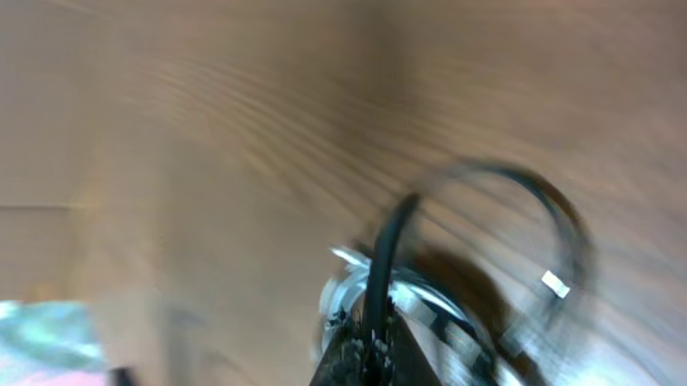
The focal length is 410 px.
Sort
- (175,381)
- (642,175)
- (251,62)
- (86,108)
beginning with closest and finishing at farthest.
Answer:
1. (642,175)
2. (251,62)
3. (175,381)
4. (86,108)

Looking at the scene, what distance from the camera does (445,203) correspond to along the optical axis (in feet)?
0.789

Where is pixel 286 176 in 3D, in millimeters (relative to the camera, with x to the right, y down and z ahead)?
(-48, -14, 357)

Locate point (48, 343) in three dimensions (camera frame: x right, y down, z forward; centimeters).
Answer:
(-64.8, 33.2, 92.2)

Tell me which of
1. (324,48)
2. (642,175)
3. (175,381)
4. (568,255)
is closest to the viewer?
(642,175)

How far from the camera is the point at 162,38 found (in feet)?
1.925

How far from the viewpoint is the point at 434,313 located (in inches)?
8.71

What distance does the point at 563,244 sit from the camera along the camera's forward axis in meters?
0.191

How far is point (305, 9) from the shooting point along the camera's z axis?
1.146 ft

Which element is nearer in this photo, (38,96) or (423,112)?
(423,112)

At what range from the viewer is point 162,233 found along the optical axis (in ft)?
1.834

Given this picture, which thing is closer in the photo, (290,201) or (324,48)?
(324,48)

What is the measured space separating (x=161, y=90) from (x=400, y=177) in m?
0.449

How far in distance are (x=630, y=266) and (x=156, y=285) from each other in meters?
0.556

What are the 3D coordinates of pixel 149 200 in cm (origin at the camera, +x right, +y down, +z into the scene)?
(-27.4, 1.1, 59.5)

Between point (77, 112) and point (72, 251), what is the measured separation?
0.971 feet

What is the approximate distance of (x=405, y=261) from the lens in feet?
0.854

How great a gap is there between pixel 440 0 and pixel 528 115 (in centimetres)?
9.5

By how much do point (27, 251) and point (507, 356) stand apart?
0.951 meters

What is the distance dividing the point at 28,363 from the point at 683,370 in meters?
1.153

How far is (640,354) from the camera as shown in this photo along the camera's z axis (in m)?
0.166

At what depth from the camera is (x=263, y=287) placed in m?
0.376

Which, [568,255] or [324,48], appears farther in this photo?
[324,48]
